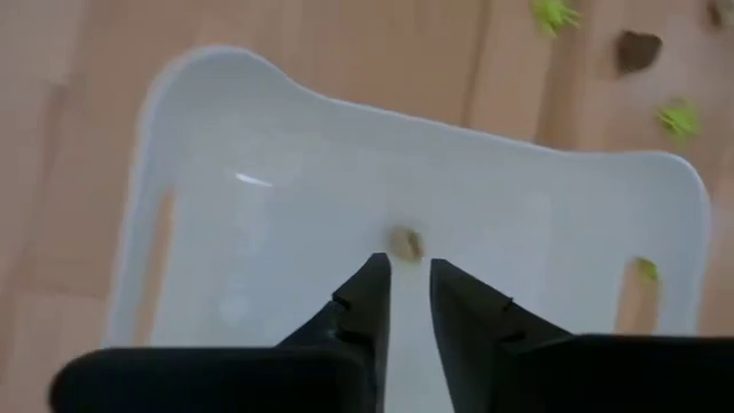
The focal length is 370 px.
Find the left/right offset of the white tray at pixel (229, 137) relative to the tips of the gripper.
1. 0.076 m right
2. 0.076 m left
2
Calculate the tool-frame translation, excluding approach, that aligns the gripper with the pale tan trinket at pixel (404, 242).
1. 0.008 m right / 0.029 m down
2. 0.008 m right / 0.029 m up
1
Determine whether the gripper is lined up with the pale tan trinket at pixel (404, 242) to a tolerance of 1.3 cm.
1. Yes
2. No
2
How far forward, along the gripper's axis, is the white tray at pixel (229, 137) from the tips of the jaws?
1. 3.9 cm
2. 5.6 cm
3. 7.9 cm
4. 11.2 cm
3
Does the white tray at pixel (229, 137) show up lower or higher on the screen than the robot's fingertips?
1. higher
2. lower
1
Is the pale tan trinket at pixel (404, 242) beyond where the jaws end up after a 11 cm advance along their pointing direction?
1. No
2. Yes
1
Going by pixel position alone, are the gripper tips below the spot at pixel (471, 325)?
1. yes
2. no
2
